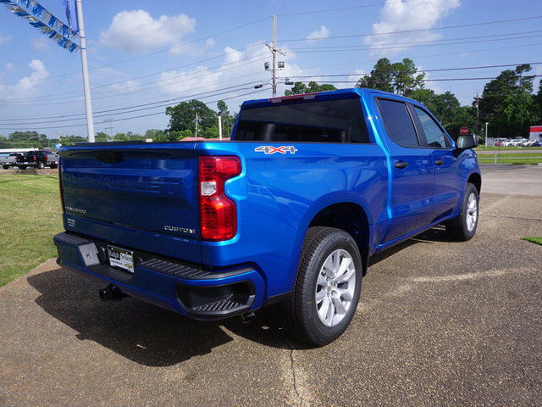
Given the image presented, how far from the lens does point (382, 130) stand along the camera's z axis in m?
3.50

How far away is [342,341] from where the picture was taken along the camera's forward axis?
2.84 meters

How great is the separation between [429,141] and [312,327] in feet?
9.42

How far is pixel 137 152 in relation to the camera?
2346mm

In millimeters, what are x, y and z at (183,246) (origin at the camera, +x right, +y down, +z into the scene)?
(-498, 243, 2164)

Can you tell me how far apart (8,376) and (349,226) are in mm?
2679

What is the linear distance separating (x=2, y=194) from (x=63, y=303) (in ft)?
26.3

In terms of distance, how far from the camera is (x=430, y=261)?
4691 mm

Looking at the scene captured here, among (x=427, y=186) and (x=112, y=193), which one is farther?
(x=427, y=186)

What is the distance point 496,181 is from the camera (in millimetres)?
14367

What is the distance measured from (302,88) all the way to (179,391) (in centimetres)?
5317

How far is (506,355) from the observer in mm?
2584

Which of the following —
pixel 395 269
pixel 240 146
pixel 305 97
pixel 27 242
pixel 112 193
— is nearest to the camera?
pixel 240 146

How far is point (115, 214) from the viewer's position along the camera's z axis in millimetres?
2578

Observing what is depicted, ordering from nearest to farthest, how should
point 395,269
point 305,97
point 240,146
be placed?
point 240,146
point 305,97
point 395,269

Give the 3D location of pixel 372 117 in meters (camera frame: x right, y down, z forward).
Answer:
(0.92, -0.78, 3.46)

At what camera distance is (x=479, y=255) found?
4906 mm

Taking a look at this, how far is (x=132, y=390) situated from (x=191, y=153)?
4.84 ft

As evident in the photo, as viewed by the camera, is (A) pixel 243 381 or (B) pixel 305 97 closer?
(A) pixel 243 381

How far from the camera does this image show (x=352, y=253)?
9.65 feet

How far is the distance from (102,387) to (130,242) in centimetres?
89

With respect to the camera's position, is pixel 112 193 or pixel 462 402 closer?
pixel 462 402

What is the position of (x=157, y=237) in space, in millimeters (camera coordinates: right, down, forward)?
(-683, 207, 2299)
